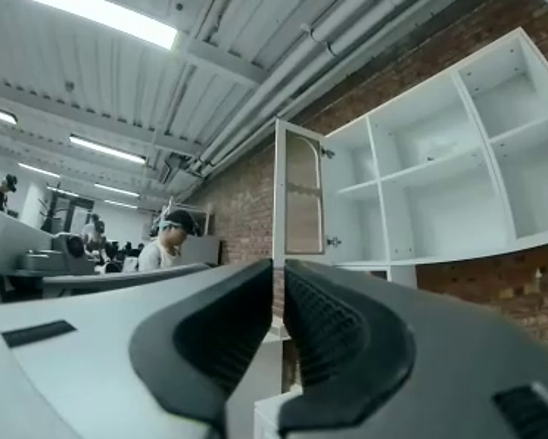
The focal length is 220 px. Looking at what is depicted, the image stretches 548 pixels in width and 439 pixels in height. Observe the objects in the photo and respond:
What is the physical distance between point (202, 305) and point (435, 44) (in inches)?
58.60

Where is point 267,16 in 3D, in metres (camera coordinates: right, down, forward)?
(-0.059, -1.443, 1.173)

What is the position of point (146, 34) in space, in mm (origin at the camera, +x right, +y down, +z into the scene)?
(-818, -1073, 944)

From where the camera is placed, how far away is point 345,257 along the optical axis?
1060 millimetres

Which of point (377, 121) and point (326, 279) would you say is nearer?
point (326, 279)

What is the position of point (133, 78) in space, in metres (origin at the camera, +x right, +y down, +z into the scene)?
(-1.515, -1.369, 1.785)

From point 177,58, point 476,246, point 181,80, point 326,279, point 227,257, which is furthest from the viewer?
point 227,257

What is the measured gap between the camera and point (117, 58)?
1.485 meters

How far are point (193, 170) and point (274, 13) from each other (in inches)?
102.83

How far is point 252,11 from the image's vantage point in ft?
3.692

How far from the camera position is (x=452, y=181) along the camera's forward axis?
0.776 meters

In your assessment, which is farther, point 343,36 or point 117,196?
point 117,196

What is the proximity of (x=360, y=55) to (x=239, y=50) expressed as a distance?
40.26 inches

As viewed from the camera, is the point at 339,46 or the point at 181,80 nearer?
the point at 339,46

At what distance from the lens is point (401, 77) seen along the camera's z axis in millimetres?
997

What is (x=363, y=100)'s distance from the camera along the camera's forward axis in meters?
1.247

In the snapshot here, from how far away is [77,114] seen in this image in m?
2.228

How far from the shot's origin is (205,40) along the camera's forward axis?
1386mm

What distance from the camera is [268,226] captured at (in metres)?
2.076

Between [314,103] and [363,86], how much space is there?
510 mm

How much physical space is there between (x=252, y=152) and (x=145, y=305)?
265.0 cm

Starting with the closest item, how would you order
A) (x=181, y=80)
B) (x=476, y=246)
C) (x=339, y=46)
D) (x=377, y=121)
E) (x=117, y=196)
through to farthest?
(x=476, y=246) → (x=377, y=121) → (x=339, y=46) → (x=181, y=80) → (x=117, y=196)

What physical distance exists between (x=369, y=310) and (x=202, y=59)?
1.899 metres
